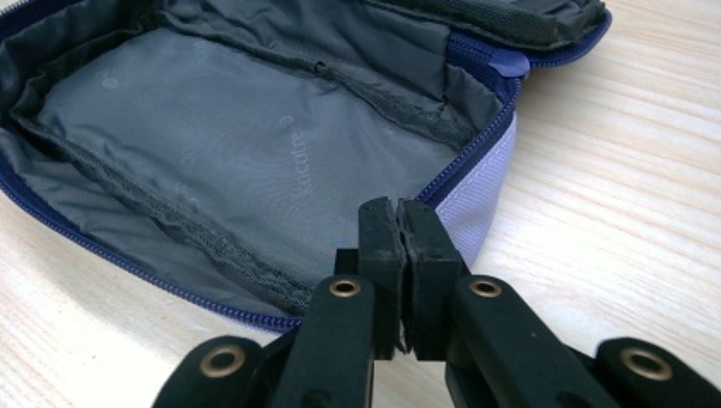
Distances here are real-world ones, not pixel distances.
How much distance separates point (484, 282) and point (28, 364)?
16.2cm

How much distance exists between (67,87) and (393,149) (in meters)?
0.19

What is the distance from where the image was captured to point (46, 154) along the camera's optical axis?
188 millimetres

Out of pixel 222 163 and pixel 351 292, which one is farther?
pixel 222 163

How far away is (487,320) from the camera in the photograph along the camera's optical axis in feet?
0.20

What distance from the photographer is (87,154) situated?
183 millimetres

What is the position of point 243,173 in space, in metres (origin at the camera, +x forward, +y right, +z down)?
(0.166, -0.052, -0.014)

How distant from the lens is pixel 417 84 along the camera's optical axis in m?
0.17

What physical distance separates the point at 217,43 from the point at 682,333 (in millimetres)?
249

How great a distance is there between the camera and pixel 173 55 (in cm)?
21.1

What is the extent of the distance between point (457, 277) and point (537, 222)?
8.7 cm

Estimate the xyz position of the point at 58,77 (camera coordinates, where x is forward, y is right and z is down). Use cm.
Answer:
(21.0, -17.2, -7.2)

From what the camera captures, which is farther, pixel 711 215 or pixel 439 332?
pixel 711 215

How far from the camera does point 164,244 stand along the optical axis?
0.508ft

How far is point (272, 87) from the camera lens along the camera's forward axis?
19.2 cm

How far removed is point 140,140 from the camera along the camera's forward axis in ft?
0.60

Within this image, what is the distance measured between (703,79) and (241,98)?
0.22 metres

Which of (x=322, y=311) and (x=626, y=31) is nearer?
(x=322, y=311)

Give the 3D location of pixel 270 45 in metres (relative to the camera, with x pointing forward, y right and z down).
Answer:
(0.202, -0.049, -0.087)

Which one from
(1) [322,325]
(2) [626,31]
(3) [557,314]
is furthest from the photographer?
(2) [626,31]

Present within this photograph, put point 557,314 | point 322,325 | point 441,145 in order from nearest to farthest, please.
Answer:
point 322,325, point 557,314, point 441,145

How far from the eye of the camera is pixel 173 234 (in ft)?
0.52

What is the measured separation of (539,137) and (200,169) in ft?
0.50
